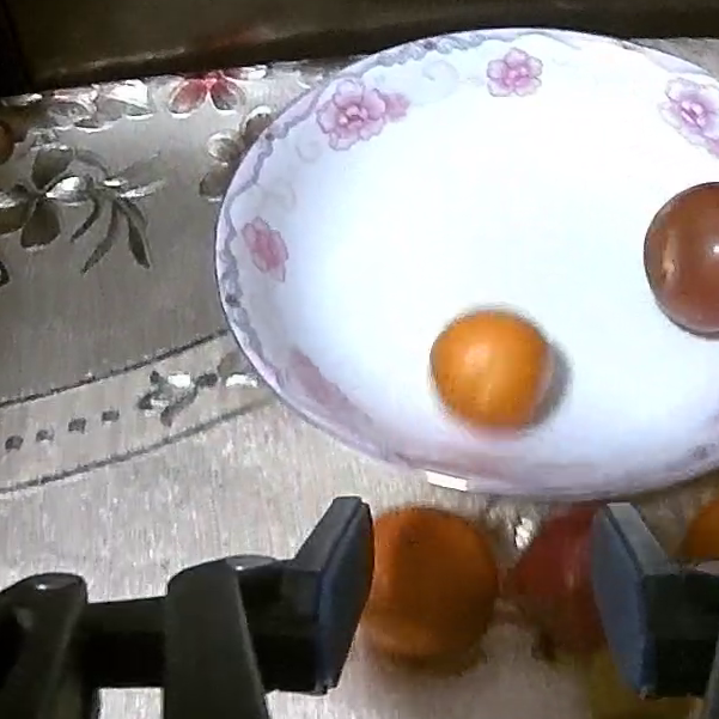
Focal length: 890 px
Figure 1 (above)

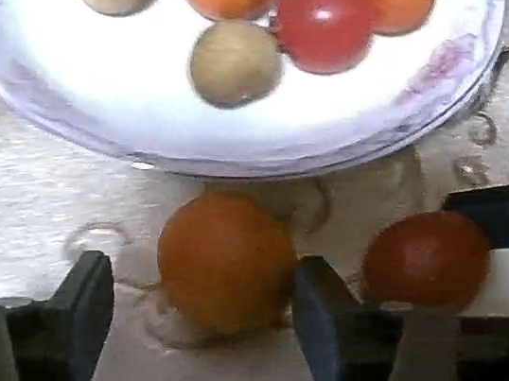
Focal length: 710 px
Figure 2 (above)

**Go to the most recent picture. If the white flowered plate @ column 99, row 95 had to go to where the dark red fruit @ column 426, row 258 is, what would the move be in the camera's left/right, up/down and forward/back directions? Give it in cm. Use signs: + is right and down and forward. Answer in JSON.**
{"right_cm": 8.2, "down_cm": 3.9, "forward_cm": -4.8}

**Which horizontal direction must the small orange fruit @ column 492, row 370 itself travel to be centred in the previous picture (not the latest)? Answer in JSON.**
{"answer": "left"}

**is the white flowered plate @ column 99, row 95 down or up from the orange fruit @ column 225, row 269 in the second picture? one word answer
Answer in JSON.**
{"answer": "up"}

